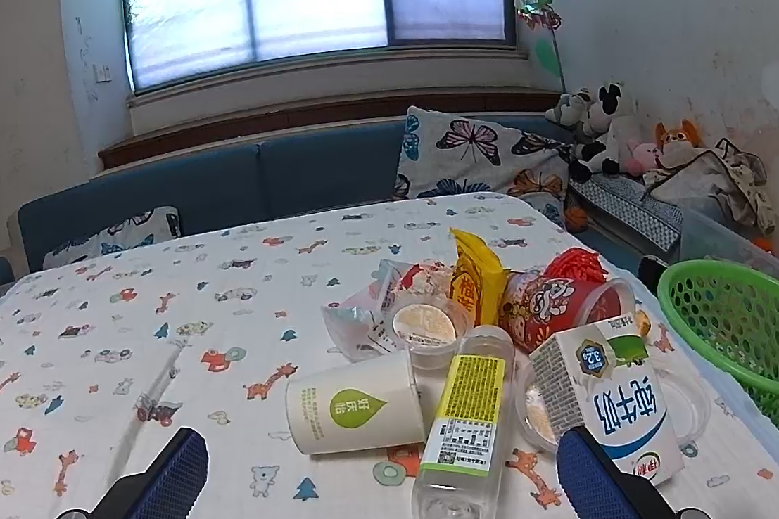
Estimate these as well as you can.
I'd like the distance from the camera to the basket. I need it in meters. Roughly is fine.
Approximately 0.46 meters.
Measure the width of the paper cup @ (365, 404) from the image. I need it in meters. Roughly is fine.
Approximately 0.05 meters.
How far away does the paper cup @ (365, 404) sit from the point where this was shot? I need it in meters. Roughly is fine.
Approximately 0.25 meters.
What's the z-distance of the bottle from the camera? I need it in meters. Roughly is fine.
Approximately 0.20 meters.
